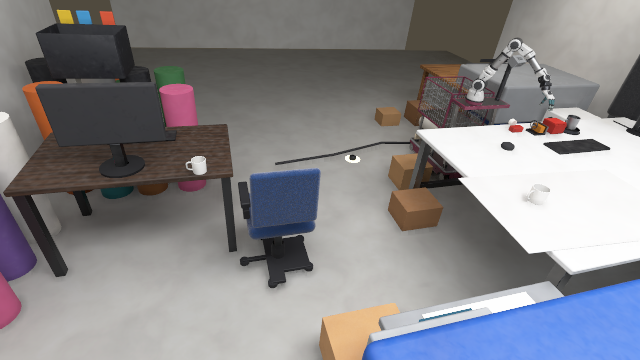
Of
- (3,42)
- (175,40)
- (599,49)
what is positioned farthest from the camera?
(175,40)

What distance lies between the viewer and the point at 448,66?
4.90 metres

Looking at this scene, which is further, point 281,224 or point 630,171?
point 630,171

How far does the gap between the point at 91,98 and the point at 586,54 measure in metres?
5.45

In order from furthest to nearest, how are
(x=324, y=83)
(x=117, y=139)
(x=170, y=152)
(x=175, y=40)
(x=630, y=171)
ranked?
(x=175, y=40) > (x=324, y=83) > (x=630, y=171) > (x=170, y=152) > (x=117, y=139)

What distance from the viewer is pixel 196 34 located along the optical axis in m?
7.32

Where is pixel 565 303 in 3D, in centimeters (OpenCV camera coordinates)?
(83.0, 41.8, 114.8)

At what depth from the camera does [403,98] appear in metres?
5.75

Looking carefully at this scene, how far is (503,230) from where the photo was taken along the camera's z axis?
307.1 cm

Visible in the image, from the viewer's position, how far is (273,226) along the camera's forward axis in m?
2.14

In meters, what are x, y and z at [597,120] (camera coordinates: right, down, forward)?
(2.815, -0.604, 3.443)

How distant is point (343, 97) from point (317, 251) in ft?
11.46

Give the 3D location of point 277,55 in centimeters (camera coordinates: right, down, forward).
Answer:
(-93.0, -272.5, 743.0)

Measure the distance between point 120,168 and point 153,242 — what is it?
0.77 m

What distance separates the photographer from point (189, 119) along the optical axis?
9.337ft

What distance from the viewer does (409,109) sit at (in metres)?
4.92

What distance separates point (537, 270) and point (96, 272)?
3.31 m

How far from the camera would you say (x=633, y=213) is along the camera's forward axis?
6.953 feet

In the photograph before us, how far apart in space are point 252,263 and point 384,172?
6.073 feet

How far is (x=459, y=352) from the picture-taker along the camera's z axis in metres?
0.98

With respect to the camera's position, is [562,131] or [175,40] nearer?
[562,131]

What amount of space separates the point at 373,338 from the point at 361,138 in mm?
3537

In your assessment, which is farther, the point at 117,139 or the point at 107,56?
the point at 107,56
